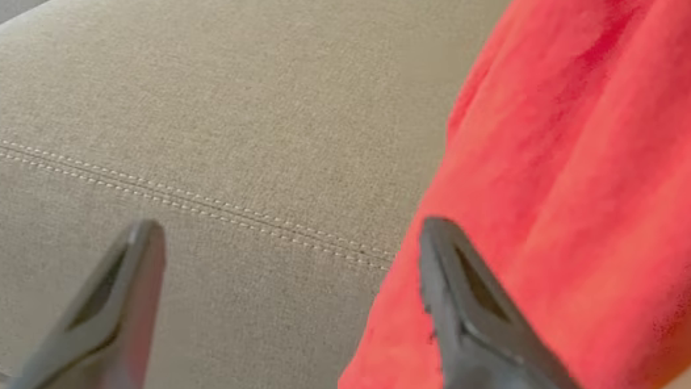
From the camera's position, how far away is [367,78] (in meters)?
0.459

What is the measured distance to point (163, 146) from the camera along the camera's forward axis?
404mm

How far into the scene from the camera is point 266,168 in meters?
0.393

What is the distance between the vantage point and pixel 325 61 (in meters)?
0.474

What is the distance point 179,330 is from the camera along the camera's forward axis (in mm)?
418

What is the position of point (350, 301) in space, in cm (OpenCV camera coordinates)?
(0.2, 6.1, 37.5)

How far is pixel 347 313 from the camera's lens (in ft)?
1.238

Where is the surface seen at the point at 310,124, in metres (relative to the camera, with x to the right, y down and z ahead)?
(-0.024, -0.046, 0.418)

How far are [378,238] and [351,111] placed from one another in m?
0.100

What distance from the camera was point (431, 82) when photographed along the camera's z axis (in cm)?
46.3

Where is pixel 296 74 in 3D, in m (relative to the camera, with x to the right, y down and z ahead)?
(-0.036, -0.087, 0.456)

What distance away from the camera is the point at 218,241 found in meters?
0.386

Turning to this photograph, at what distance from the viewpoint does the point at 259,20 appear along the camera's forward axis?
0.514 m

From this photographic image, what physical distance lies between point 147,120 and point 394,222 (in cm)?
17.7

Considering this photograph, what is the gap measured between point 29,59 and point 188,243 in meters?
0.198

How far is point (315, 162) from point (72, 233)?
167mm
